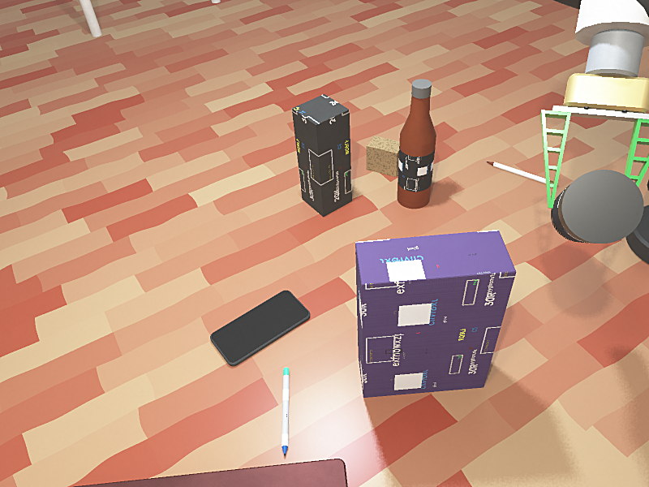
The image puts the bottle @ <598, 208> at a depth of 44 cm.
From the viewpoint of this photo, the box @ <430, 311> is 60 cm away.
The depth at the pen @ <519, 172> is 103 cm.
